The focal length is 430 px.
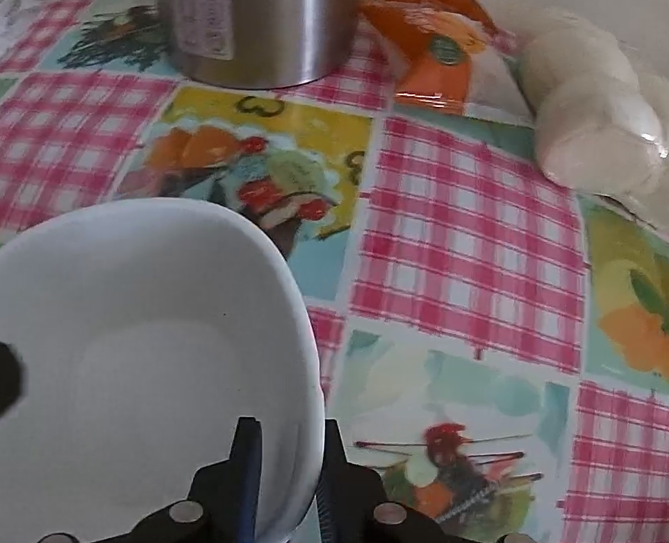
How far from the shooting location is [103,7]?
26.0cm

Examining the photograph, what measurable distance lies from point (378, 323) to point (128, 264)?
3.99 inches

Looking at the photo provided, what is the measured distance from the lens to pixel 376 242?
0.636 ft

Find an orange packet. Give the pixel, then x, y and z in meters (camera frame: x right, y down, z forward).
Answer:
(434, 45), at (0.058, -0.124, 0.208)

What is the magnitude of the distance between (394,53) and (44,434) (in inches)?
10.11

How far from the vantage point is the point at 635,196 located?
0.721 feet

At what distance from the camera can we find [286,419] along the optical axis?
0.108m

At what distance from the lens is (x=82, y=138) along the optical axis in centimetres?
19.8

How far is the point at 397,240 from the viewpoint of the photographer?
0.195m

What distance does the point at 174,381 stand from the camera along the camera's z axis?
14.2 cm

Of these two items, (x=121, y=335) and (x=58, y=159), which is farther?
(x=58, y=159)

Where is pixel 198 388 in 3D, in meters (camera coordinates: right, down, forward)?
(-0.048, 0.041, 0.142)

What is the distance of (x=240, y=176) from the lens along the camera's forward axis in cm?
19.9

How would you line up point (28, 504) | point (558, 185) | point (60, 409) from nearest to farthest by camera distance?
point (28, 504)
point (60, 409)
point (558, 185)

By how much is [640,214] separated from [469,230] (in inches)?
5.65

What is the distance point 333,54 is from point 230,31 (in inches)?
2.57

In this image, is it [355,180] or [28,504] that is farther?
[355,180]

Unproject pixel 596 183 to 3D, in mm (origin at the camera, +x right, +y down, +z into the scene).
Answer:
(158, -56, 219)
